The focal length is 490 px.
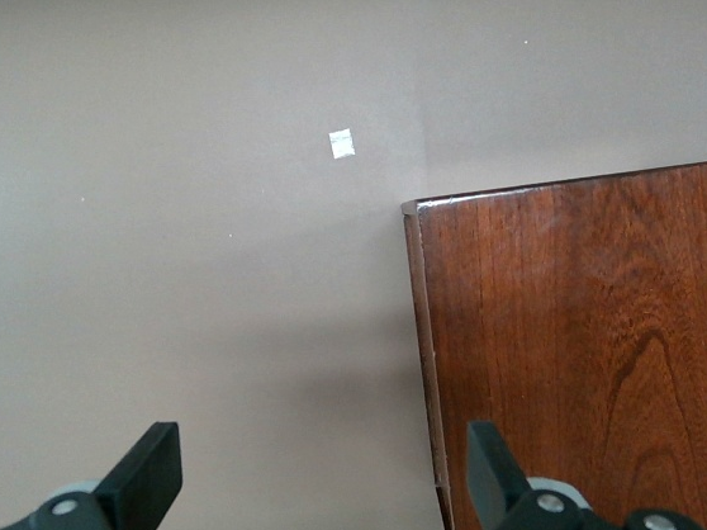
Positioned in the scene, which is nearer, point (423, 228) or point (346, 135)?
point (423, 228)

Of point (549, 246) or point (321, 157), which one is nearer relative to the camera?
point (549, 246)

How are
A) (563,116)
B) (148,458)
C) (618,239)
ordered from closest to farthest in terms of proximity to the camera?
(148,458) → (618,239) → (563,116)

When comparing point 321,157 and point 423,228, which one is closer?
point 423,228

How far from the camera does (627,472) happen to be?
364 mm

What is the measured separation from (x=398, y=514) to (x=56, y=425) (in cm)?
43.0

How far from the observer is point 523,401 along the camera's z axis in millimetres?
359

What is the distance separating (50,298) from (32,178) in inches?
5.64

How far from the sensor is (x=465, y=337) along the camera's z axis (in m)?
0.35

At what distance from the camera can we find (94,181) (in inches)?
22.01

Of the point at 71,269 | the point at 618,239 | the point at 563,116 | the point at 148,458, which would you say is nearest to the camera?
the point at 148,458

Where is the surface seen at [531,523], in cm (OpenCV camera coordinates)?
(3.6, 5.3, 10.1)

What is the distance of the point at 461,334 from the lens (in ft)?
1.17

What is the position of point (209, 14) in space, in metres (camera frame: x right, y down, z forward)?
(-0.160, -0.278, 0.535)

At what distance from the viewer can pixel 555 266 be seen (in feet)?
1.14

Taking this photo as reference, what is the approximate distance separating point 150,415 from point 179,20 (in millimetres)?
459

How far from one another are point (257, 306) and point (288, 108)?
0.23m

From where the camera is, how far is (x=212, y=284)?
1.860 ft

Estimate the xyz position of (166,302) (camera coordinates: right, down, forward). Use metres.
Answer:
(-0.219, 0.044, 0.571)

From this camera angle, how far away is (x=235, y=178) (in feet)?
1.81

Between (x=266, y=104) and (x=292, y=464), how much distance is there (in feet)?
1.38

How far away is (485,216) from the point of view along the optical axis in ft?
1.14

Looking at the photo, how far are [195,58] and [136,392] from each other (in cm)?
39.5
